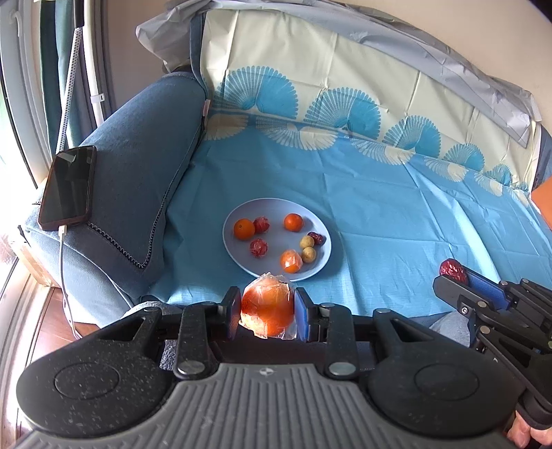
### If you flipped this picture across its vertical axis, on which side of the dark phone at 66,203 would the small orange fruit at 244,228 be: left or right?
left

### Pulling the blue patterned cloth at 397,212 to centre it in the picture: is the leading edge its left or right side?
left

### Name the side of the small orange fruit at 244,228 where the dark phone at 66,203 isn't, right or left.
right

